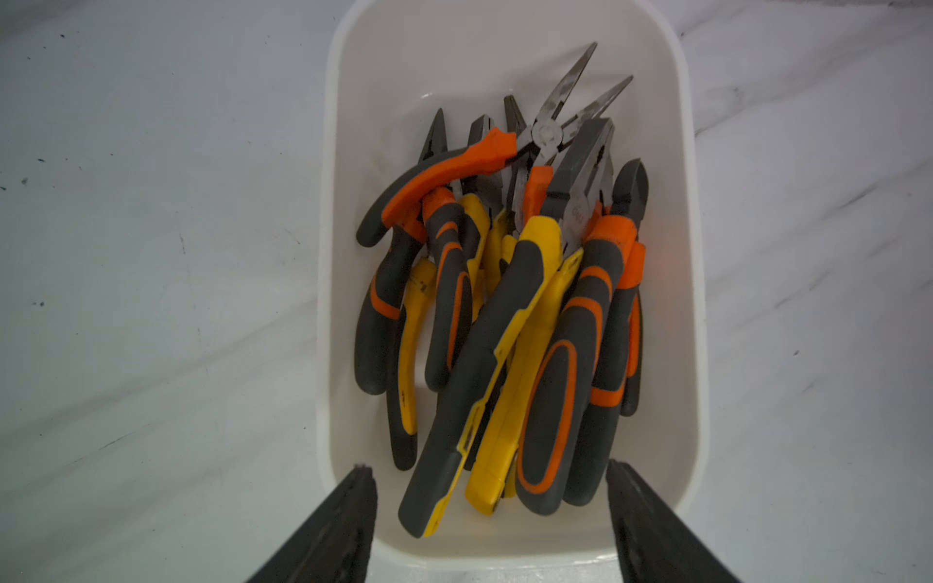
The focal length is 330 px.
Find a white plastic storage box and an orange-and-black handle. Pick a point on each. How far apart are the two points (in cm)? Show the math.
White plastic storage box: pixel (419, 55), depth ≈ 18.3 cm
Orange-and-black handle: pixel (559, 399), depth ≈ 12.5 cm
Difference across the image ≈ 17.4 cm
Depth difference = 18.3 − 12.5 = 5.8 cm
Total distance = √(difference across the image² + depth difference²) = √(17.4² + 5.8²) = 18.3 cm
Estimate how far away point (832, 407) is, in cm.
21.0
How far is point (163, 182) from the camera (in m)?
0.20
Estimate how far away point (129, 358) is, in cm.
19.1
